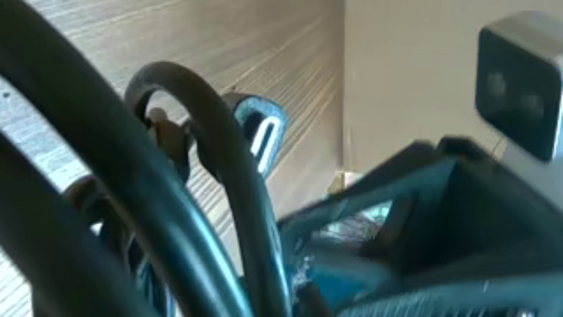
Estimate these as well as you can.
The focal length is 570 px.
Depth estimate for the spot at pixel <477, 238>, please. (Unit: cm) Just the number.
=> 22.0
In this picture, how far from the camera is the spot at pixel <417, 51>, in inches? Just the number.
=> 33.1
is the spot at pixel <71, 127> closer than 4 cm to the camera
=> No.
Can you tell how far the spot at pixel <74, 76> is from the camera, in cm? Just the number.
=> 6.5
